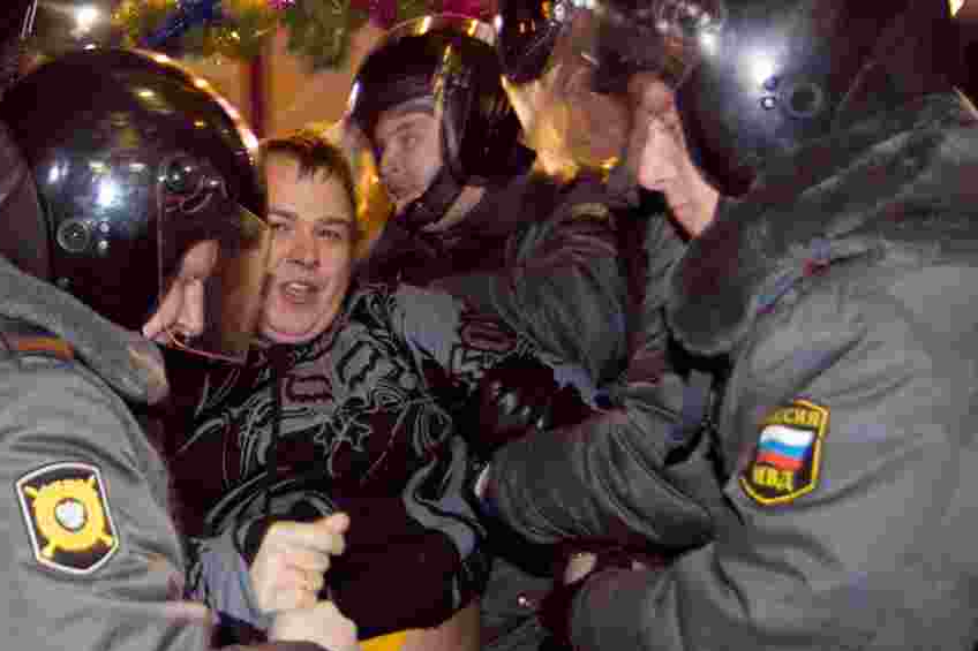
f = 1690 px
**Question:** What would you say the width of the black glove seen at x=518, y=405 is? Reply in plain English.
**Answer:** Roughly 0.10 metres.

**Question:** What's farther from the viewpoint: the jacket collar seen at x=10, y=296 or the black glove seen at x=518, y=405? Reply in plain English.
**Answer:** I think the black glove.

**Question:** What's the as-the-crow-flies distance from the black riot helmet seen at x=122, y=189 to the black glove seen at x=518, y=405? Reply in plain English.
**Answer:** approx 0.75 metres

